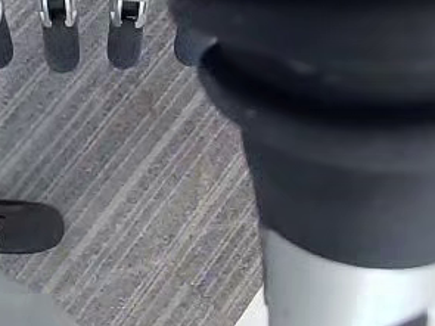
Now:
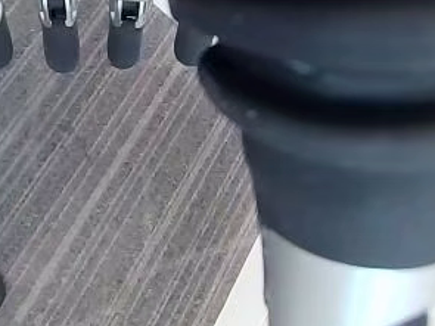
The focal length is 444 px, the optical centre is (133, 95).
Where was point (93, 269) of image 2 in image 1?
[147, 220]
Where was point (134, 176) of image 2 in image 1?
[196, 135]
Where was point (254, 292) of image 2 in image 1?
hidden
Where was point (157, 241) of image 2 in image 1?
[211, 202]
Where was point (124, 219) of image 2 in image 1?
[182, 176]
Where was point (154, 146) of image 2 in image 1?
hidden
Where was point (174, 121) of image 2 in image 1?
hidden
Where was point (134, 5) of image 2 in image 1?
on the gripper
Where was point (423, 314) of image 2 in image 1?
on the gripper
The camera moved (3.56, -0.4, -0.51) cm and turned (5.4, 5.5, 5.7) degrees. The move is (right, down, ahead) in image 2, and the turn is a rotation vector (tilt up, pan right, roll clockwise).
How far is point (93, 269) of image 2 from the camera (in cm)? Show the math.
Same point in image 1: (147, 220)
Lens distortion: small
Corrected for the turn = (147, 220) rotated by (-5.4, -5.5, -5.7) degrees = (119, 267)
Disparity in x = 119 - 93 = 26 px
Pixels from centre = 119 - 133 = -14 px
Depth = (focal length * move right - pixels from centre * move ahead) / disparity = (444 * 3.56 - (-14) * (-0.51)) / 26 = (1580.64 - 7.14) / 26 = 1573.5 / 26 = 60.5 cm
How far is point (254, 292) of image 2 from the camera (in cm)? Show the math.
Same point in image 1: hidden, so can't triangulate
Depth ≈ 63.3 cm
